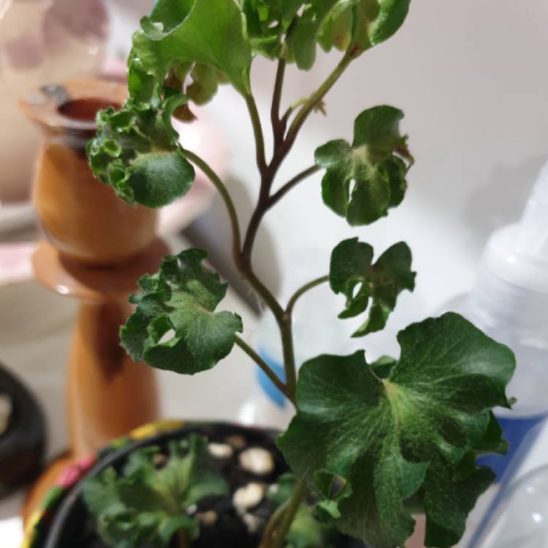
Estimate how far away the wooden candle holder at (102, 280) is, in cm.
32.0
